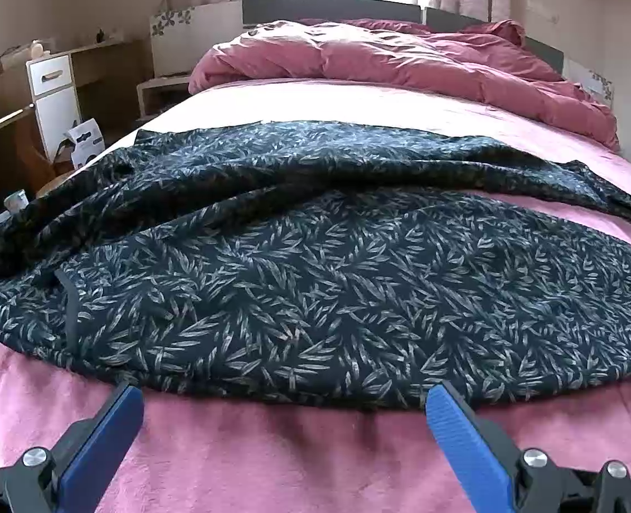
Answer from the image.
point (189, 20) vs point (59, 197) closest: Point (59, 197).
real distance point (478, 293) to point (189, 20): 1.98 meters.
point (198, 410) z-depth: 0.14 meters.
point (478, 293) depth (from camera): 0.21 meters.
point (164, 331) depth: 0.16 meters.
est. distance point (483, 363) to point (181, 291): 0.17 meters.
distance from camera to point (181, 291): 0.18 meters.
